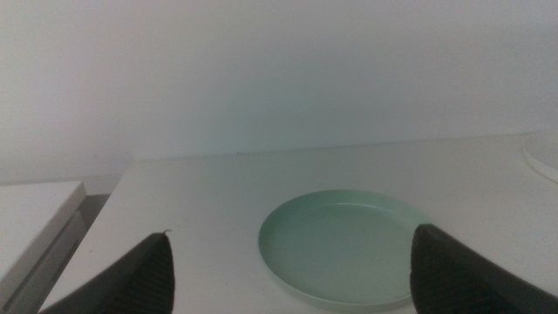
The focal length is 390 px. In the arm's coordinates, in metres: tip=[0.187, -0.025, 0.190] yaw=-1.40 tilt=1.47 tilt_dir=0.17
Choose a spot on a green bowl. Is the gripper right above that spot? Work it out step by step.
Green bowl: pixel (343, 249)
Going straight down, the gripper lands: below the picture
Gap right in the picture ~ 0.062 m
Gap up in the picture ~ 0.232 m
Picture right, in the arm's axes = (cos(yaw), sin(yaw)) = (cos(-1.40), sin(-1.40)) = (0.170, -0.985)
Picture up, in the arm's axes = (-sin(yaw), cos(yaw)) = (0.985, 0.170)
Move = gap right * picture right + gap up * picture up = 0.062 * (0.170, -0.985) + 0.232 * (0.985, 0.170) = (0.239, -0.022) m
Goal = tip + move = (0.187, -0.025) + (0.239, -0.022) = (0.426, -0.047) m
Length of the move = sqrt(0.239**2 + (-0.022)**2) = 0.240 m
Lined up (within 0.02 m)? 0.240 >= 0.02, so no
